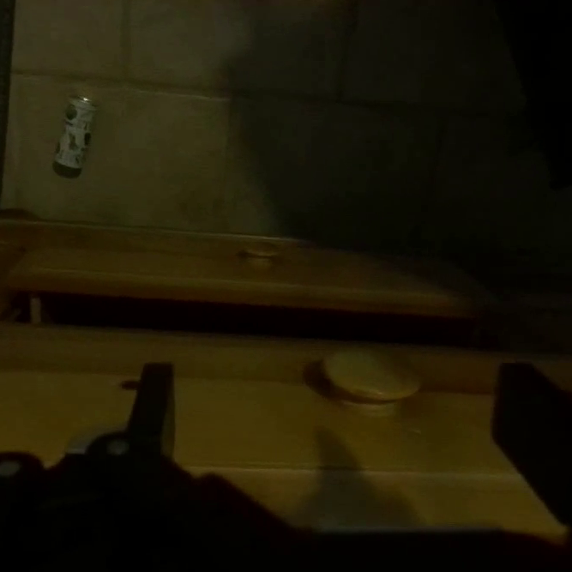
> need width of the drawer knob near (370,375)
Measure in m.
About 0.040m
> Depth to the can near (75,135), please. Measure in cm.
About 83.1cm
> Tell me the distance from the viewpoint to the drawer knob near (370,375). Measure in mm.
About 281mm
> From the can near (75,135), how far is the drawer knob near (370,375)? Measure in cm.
About 65.9cm
